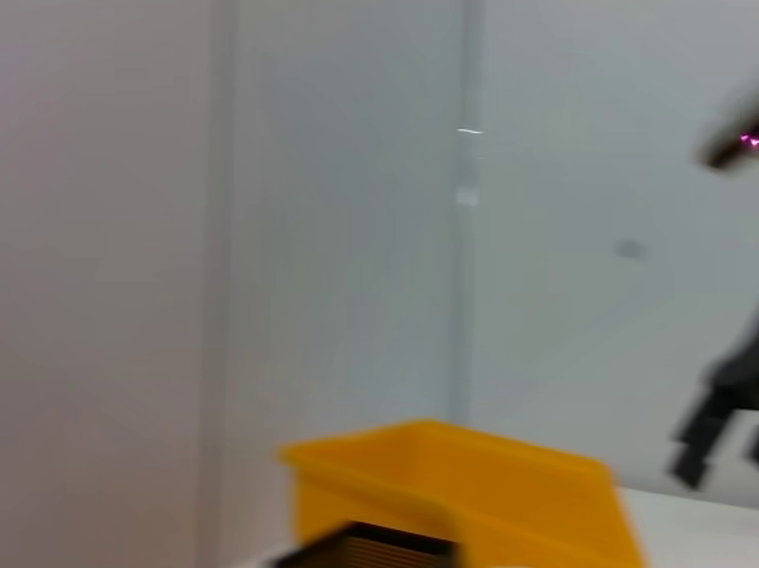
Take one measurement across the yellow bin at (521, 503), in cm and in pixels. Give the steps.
Actual size ≈ 23.1 cm
Opposite edges: (299, 472), (640, 555)
Size in pixels = √((640 - 299)² + (555 - 472)²) = 351 px
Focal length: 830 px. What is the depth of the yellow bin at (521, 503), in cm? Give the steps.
Depth = focal length × actual size / size in pixels = 830 × 23.1 / 351 = 54.6 cm
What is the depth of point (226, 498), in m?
0.686
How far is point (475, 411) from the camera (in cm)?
101.5
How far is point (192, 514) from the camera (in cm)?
65.6
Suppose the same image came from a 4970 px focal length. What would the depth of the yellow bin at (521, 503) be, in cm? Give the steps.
Depth = focal length × actual size / size in pixels = 4970 × 23.1 / 351 = 327.1 cm
